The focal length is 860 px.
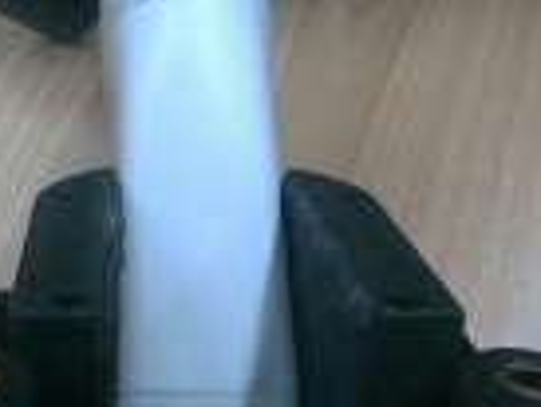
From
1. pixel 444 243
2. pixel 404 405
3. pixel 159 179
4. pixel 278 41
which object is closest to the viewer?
pixel 404 405

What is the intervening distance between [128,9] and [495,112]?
0.099 meters

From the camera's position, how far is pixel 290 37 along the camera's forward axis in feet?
0.666

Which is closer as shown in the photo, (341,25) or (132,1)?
(132,1)

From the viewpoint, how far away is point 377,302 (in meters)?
0.077

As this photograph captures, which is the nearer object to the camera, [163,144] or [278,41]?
[163,144]

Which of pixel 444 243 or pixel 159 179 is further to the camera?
pixel 444 243

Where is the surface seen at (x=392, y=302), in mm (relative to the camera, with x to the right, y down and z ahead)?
(10, 9, 78)

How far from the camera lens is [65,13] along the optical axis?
0.185m

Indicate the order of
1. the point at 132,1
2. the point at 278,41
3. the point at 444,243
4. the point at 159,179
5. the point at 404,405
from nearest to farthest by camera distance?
the point at 404,405, the point at 159,179, the point at 132,1, the point at 444,243, the point at 278,41

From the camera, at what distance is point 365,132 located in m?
0.189

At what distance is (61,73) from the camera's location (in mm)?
194

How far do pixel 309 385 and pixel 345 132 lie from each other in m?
0.105

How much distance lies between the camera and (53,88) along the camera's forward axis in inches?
7.56

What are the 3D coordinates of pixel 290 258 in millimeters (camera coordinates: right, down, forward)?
(2, 6, 101)

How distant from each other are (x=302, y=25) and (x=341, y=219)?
120mm

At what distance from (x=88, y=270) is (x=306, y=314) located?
0.081 feet

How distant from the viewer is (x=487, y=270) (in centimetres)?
17.4

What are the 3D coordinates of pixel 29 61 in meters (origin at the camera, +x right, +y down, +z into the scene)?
(-0.057, -0.034, 0.196)

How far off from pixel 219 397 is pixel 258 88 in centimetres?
4.4

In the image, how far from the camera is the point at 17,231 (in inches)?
6.75

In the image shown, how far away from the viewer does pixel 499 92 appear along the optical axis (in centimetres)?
19.7

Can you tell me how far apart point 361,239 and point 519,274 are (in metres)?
0.093
